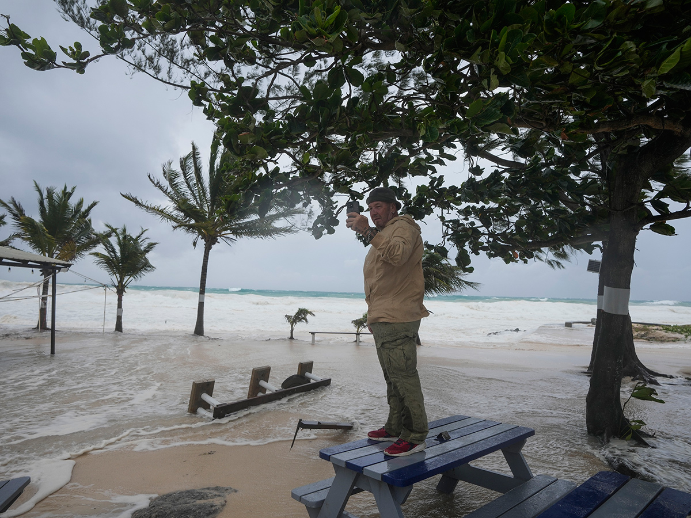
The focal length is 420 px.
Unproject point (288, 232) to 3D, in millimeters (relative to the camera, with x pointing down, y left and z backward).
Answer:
(-1061, 2248, -16578)

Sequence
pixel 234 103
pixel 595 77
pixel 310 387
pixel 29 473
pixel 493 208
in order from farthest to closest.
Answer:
1. pixel 310 387
2. pixel 493 208
3. pixel 29 473
4. pixel 234 103
5. pixel 595 77

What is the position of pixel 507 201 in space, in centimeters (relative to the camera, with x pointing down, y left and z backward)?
(-66, -187, -484)

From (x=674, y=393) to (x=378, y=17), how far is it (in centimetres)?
772

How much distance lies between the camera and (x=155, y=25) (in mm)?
2873

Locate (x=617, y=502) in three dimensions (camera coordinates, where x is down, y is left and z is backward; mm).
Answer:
(1162, -1296, -1997)

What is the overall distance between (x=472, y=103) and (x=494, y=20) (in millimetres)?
375

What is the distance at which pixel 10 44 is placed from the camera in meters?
2.78

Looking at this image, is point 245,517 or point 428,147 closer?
point 245,517

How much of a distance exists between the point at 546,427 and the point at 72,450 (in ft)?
16.2

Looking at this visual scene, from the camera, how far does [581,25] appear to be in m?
1.90

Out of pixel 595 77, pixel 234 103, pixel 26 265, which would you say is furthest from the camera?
pixel 26 265

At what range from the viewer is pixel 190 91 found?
331 cm

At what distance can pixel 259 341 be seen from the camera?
14398 mm

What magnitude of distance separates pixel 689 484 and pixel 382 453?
107 inches

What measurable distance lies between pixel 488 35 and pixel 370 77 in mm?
1005

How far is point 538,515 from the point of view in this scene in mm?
1901

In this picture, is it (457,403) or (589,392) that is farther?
(457,403)

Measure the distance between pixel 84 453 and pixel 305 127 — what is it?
3690 millimetres

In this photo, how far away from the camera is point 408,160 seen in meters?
3.97

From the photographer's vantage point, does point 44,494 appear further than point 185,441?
No

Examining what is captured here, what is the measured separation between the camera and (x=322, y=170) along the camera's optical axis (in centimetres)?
338

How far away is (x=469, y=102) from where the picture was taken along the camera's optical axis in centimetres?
253
